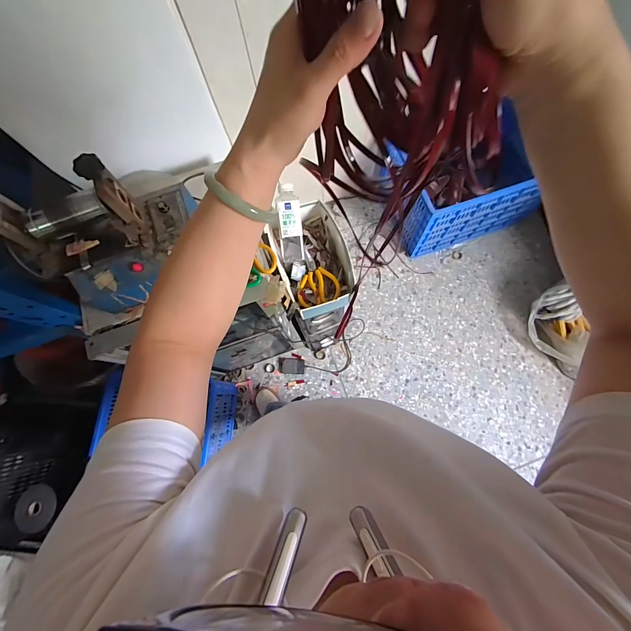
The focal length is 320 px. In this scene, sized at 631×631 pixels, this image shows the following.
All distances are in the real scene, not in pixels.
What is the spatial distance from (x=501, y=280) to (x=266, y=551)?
166.4 cm

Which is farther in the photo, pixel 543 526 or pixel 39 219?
pixel 39 219

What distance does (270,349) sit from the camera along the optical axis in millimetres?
1483

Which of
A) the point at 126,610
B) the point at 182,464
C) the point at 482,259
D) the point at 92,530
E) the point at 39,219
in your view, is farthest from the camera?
the point at 482,259

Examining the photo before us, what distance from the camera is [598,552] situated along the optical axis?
0.165 m

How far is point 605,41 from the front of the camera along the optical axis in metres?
0.153

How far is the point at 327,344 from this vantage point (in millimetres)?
1419

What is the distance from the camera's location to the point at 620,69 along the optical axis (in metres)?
0.159

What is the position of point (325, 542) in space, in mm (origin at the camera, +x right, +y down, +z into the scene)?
(8, 163, 226)

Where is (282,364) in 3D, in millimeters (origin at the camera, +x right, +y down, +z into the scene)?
(-150, 229, 1481)

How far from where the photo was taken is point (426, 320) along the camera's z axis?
59.45 inches

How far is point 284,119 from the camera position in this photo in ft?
0.726

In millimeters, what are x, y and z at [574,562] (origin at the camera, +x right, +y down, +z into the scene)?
(140, 133, 165)

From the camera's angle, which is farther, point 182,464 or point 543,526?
point 182,464

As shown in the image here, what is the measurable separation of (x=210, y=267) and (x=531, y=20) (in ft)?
0.869

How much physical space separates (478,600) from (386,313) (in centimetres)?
149.1

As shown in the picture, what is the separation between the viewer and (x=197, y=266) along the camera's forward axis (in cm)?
28.6

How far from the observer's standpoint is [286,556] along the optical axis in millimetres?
191

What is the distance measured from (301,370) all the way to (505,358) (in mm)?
968

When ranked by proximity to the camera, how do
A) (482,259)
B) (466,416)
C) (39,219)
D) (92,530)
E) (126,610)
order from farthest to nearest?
(482,259)
(466,416)
(39,219)
(92,530)
(126,610)

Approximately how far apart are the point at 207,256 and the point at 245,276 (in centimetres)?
4.6

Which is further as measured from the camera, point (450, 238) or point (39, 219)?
point (450, 238)

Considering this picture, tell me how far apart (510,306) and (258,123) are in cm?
161.5
